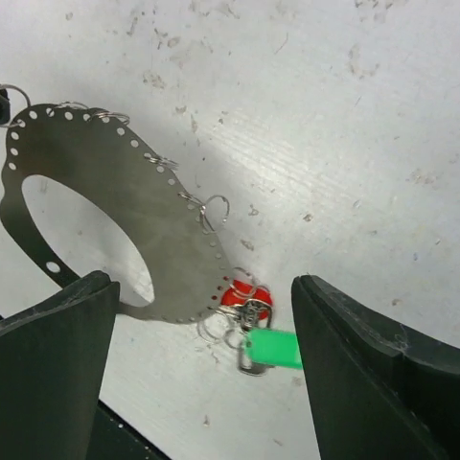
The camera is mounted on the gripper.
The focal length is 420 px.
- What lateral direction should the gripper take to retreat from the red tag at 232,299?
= left
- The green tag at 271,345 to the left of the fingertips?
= No
